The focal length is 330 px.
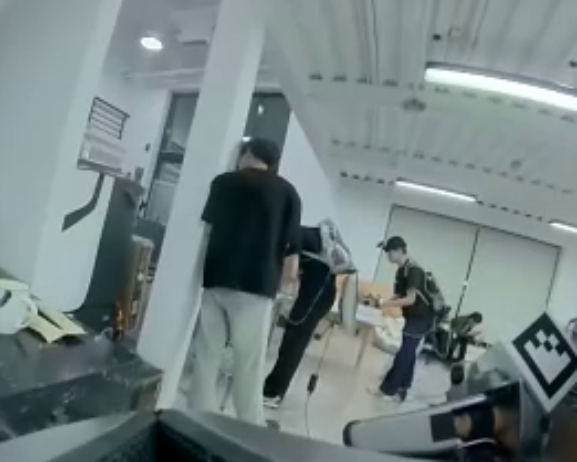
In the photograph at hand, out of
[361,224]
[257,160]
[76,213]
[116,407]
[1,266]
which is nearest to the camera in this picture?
[116,407]

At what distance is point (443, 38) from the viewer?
238.9 centimetres

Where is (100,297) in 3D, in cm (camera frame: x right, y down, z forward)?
(-102.2, 37.3, 162.4)

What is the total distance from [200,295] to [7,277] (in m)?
1.101

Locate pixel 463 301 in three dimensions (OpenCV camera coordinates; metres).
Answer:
(2.835, 1.068, 5.458)

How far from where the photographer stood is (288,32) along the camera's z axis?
2.551 m

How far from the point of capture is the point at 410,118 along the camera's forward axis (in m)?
3.903

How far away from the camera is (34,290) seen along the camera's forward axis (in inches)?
38.86

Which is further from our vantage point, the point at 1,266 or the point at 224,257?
the point at 224,257

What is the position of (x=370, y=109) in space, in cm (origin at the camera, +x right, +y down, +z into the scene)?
(96.6, -136.0, 390.2)

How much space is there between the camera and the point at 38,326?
1.685ft

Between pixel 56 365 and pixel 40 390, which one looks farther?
pixel 56 365

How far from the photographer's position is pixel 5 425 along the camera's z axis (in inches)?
11.87

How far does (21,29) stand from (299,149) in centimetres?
405.3

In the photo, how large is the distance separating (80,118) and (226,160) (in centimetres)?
91.2

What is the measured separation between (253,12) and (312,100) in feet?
5.836

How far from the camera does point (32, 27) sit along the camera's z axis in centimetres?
117.4

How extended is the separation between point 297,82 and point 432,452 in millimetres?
3319

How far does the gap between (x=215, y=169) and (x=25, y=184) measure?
1.011 metres

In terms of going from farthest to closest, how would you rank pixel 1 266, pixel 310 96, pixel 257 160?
1. pixel 310 96
2. pixel 257 160
3. pixel 1 266

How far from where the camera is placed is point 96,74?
1105mm

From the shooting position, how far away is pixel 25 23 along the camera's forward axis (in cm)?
120.0

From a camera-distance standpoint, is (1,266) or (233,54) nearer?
(1,266)
